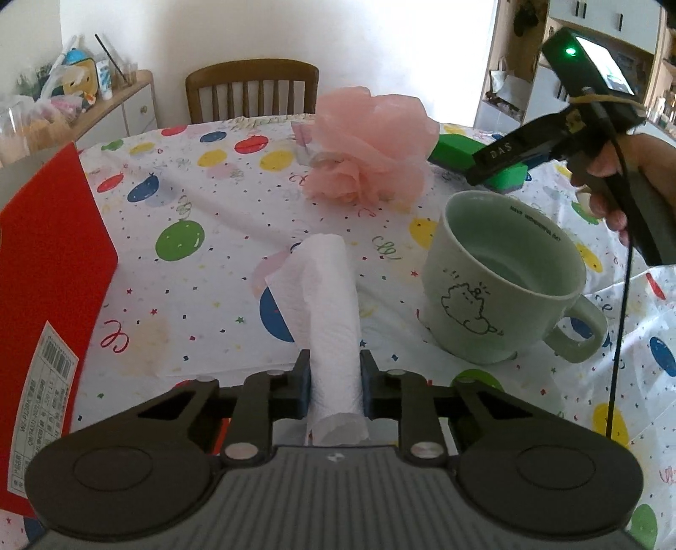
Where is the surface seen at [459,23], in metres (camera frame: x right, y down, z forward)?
(0.485, -1.011, 0.859)

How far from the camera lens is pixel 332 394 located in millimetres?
111

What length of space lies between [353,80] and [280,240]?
41.27 inches

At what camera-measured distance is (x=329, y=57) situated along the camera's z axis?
3.021ft

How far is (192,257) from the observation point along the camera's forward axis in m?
0.224

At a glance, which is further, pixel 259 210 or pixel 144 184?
pixel 144 184

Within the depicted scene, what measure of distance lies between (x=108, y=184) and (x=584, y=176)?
19.13 inches

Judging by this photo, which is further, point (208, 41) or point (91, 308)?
point (208, 41)

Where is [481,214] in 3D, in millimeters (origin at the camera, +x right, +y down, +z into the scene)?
(89, -41, 177)

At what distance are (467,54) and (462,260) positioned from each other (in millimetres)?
1332

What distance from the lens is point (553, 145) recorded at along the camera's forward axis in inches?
7.25

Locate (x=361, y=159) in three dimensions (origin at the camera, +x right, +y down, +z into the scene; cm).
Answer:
(2.0, -9.5, 23.3)

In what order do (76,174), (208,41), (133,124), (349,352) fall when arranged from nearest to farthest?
(349,352), (76,174), (133,124), (208,41)

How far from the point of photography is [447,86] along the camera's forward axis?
1074 millimetres

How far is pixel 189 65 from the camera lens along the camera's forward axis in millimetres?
808

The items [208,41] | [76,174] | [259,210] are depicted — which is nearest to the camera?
[76,174]

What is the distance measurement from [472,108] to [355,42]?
612 millimetres

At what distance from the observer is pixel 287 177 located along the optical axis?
0.313m

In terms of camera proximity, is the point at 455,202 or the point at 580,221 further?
the point at 580,221

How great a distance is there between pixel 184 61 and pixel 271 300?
3.513ft

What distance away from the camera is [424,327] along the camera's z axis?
0.629ft

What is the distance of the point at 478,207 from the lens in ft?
0.570

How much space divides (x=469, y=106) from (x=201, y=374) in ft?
4.780
